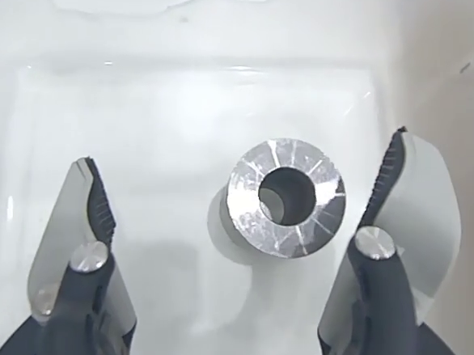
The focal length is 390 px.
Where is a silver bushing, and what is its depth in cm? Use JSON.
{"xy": [309, 226], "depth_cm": 11.9}
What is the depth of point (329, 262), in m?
0.167
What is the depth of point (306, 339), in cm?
16.0
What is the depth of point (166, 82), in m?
0.178
